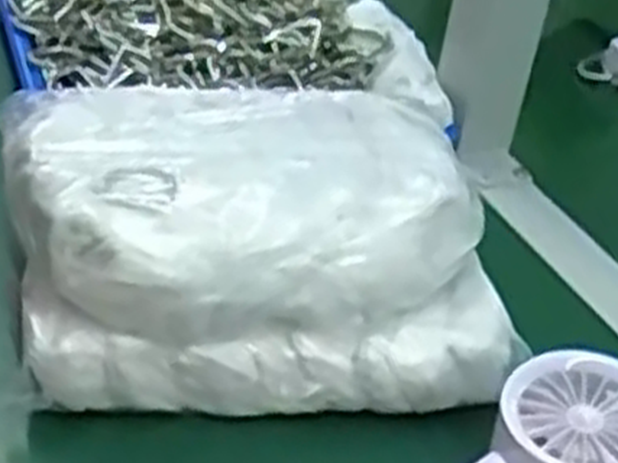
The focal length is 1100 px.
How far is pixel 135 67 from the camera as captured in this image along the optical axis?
0.67m

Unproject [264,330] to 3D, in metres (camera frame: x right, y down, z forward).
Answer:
(-0.019, 0.042, 0.463)

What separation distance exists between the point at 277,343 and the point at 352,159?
0.09 metres

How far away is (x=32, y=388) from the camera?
1.467 ft

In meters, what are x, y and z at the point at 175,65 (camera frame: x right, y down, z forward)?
(-0.082, -0.102, 0.674)

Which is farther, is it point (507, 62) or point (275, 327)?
point (507, 62)

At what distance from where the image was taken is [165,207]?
0.45 m

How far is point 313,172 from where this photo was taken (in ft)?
1.54

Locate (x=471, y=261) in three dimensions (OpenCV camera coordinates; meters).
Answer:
(0.074, 0.014, 0.505)

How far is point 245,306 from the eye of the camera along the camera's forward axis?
0.45 m

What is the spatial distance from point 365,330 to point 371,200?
56mm

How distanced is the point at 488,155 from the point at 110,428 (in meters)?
0.32

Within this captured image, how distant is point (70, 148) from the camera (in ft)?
1.61

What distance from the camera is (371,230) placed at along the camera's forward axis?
45.7 centimetres

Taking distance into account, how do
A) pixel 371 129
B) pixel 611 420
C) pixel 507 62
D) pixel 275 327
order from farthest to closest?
pixel 507 62, pixel 371 129, pixel 275 327, pixel 611 420

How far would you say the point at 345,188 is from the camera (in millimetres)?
473

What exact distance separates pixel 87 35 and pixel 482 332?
1.134 feet

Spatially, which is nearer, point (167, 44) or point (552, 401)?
point (552, 401)

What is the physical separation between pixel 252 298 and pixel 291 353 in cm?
3.5

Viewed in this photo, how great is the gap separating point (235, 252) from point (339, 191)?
0.06 meters

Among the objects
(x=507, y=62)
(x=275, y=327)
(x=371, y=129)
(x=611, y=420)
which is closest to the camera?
(x=611, y=420)

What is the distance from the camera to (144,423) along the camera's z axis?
474 mm
